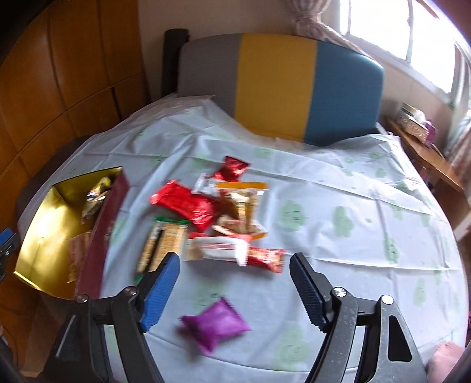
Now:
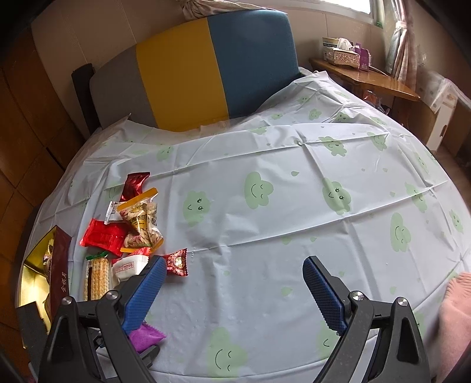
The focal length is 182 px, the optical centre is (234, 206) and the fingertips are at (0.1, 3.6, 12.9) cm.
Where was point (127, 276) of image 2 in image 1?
[220, 256]
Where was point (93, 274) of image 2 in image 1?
[164, 238]
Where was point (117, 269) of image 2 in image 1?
[205, 245]
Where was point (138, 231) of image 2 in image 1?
[238, 216]
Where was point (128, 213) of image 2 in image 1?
[231, 195]
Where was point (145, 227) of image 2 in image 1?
[245, 215]
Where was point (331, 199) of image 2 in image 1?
[387, 250]
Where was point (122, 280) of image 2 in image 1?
[210, 257]
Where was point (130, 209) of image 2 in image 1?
[235, 192]
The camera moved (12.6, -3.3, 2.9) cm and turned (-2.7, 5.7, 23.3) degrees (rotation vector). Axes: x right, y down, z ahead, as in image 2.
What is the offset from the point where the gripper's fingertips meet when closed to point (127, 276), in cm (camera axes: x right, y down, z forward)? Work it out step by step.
Same point in image 1: (220, 256)
Lens distortion: too large to triangulate
Depth by eye ≈ 19.4 cm
Right of the camera ≈ -14.0 cm
Down from the camera ≈ 9.2 cm
From the fingertips = (right, down, depth) − fingertips = (-14.0, 9.2, 19.4) − (0.1, 3.6, 12.9) = (-14.1, 5.6, 6.5) cm
Would closing now pinch that exact spot? no
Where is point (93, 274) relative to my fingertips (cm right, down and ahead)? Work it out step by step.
Same point in image 1: (164, 238)
Lens distortion: too large to triangulate
Depth by eye ≈ 21.0 cm
Right of the camera ≈ -22.7 cm
Down from the camera ≈ 11.0 cm
From the fingertips = (right, down, depth) − fingertips = (-22.7, 11.0, 21.0) − (0.1, 3.6, 12.9) = (-22.8, 7.4, 8.1) cm
Would closing now pinch that exact spot? no
